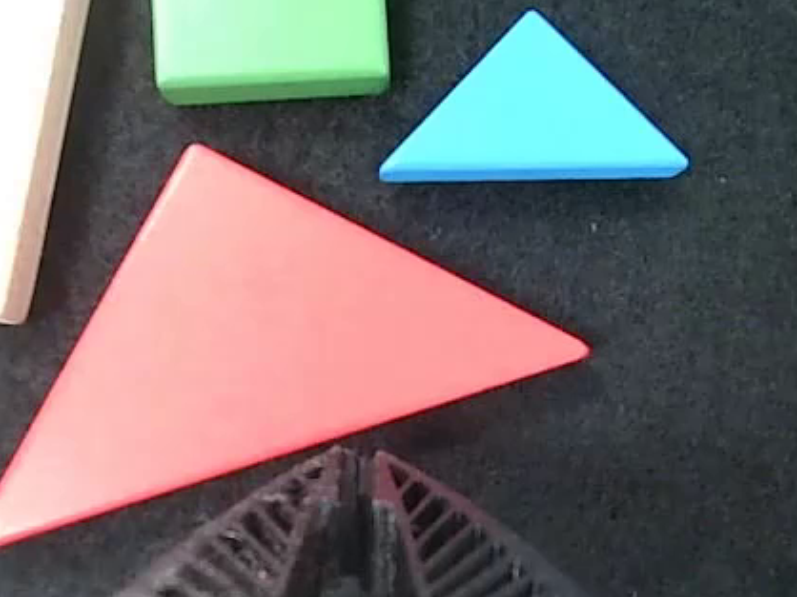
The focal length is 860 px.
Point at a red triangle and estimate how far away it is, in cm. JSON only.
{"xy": [264, 344], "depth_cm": 12.9}
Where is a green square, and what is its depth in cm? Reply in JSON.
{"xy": [269, 2], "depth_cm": 13.1}
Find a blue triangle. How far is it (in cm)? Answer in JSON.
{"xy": [538, 113], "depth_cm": 13.1}
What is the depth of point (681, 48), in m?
0.140
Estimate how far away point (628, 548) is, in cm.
13.5
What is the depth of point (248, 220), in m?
0.130
